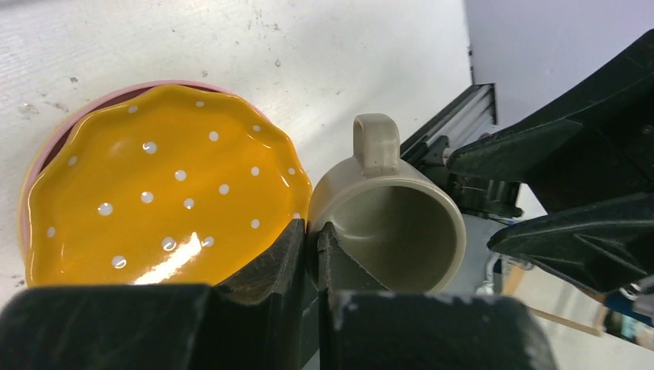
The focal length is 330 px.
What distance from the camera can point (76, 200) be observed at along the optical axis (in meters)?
0.203

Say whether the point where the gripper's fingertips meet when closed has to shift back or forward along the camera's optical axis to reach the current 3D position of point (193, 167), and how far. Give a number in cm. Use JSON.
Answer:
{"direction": "forward", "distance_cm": 9.8}

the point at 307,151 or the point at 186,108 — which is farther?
the point at 307,151

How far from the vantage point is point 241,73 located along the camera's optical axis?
0.310m

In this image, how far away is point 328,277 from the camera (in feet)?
0.271

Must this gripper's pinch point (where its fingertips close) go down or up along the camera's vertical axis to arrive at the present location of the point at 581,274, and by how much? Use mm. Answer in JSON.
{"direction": "down", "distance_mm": 27}

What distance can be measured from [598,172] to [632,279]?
0.196 feet

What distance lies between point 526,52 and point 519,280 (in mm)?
2347

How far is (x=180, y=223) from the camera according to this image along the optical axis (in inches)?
9.62

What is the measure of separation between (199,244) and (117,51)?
15.4 centimetres

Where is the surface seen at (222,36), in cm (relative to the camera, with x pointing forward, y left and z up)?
(29.1, 9.0, 13.4)

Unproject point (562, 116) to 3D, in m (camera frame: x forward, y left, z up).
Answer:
(0.175, -0.126, 0.038)

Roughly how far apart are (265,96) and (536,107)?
573mm

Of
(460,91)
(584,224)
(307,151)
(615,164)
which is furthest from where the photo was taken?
(460,91)

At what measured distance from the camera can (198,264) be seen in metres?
0.255

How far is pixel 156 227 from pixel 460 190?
372 mm

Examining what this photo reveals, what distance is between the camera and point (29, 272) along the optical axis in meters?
0.183

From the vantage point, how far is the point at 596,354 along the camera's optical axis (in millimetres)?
2001

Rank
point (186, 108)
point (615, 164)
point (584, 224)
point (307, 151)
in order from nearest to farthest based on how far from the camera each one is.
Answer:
1. point (584, 224)
2. point (615, 164)
3. point (186, 108)
4. point (307, 151)

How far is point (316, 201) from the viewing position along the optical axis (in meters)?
0.140

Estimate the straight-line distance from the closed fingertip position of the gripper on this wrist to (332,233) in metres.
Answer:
0.028

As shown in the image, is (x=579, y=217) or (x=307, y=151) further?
(x=307, y=151)

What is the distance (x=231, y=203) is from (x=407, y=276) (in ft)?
0.529

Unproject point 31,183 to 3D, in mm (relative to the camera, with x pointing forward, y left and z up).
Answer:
(192, 171, 4)

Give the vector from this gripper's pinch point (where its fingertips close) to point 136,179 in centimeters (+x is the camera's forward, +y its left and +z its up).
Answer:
(7.4, 12.2, 2.3)

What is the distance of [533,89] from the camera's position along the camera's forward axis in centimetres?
62.7

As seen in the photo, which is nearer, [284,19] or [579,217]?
[579,217]
